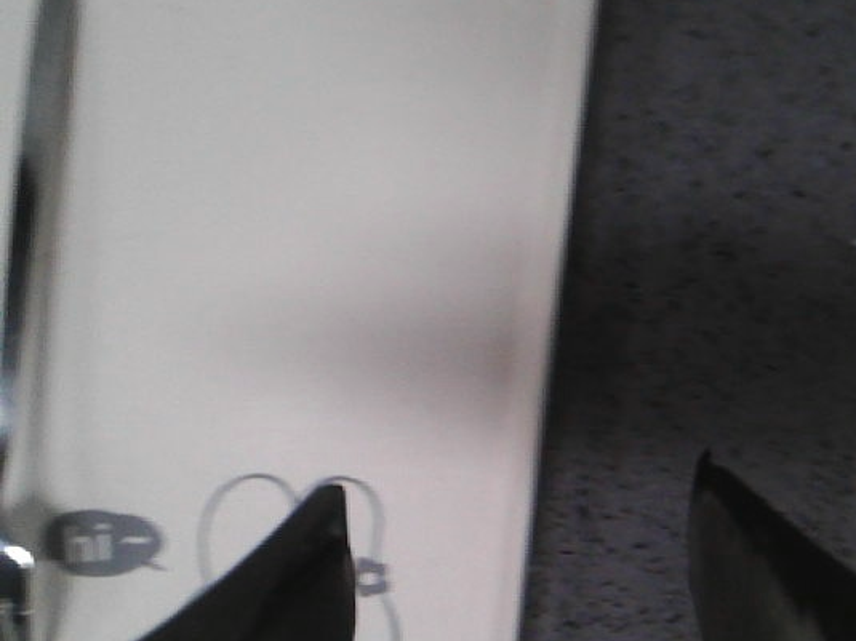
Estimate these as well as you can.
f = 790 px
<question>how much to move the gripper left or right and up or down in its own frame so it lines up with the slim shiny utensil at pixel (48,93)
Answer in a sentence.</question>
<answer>You'd move 12.0 cm to the left and 5.4 cm up.</answer>
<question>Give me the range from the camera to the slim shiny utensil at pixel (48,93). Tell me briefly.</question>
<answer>Looks like 20.2 cm.</answer>
